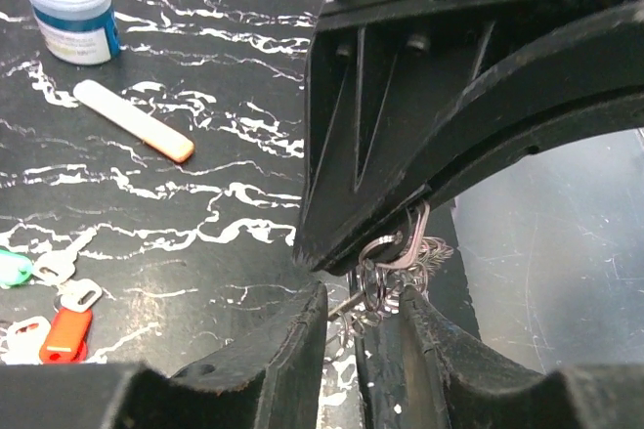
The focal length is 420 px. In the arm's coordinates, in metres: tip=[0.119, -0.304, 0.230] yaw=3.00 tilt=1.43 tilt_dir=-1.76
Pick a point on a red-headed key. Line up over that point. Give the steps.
Red-headed key: pixel (63, 349)
Spot straight below the gripper: (360, 288)
Gap right in the picture ≈ -0.148 m
Gap up in the picture ≈ 0.020 m, after correcting for the viewing angle (in raw pixels, the point is below the landing spot)
Picture right, in the arm's axes = (cos(yaw), sin(yaw)) = (cos(3.00), sin(3.00)) = (-0.990, 0.141)
Picture up, in the arm's axes = (-sin(yaw), cos(yaw)) = (-0.141, -0.990)
Move = gap right × picture right + gap up × picture up = -0.148 × (-0.990, 0.141) + 0.020 × (-0.141, -0.990) = (0.144, -0.041) m
Target = tip + move = (0.119, -0.304) + (0.144, -0.041) = (0.263, -0.345) m
Distance to move = √(0.144² + (-0.041)²) = 0.150 m
Lined up before the move (within 0.02 m)? 0.150 ≥ 0.02, so no
